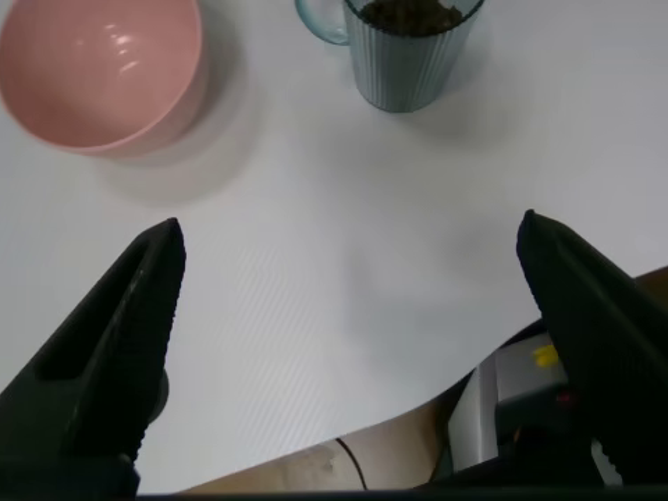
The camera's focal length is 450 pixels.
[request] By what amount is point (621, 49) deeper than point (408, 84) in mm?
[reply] 45
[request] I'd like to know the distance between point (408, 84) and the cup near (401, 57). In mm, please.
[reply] 31
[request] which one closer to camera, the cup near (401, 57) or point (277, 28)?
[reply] cup near (401, 57)
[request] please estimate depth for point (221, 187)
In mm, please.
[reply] 343
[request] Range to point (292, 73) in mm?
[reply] 353
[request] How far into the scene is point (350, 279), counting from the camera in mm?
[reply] 324
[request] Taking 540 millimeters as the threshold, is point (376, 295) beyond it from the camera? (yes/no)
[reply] No.
